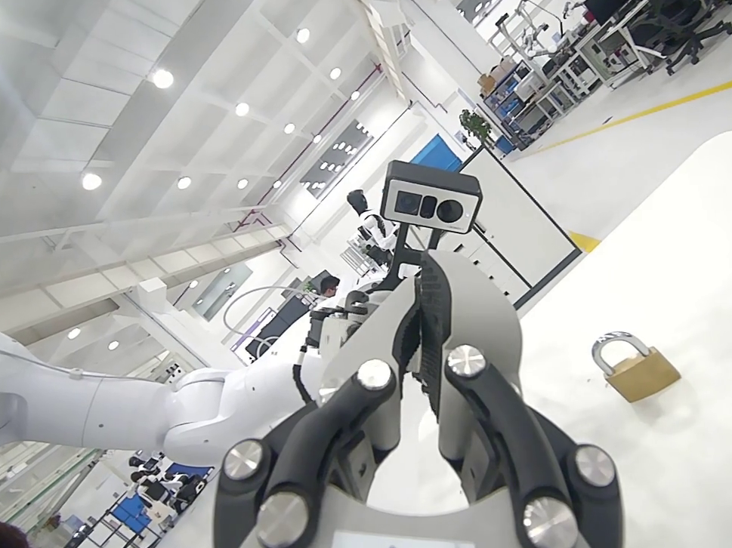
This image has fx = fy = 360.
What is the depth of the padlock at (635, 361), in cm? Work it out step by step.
Real size ~ 4.2 cm
Opposite edges: (611, 386), (650, 347)
Apparent size = sqrt((650 - 611)**2 + (386 - 347)**2) = 55 px
Distance = focal length * real size / apparent size = 360 * 4.2 / 55 = 27.5 cm
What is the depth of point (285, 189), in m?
5.95
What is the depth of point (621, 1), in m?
3.54
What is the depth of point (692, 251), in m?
0.34
